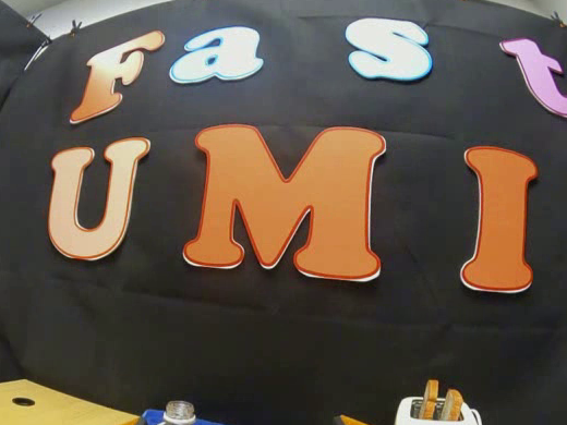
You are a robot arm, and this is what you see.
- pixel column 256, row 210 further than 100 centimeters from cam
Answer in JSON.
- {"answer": false}
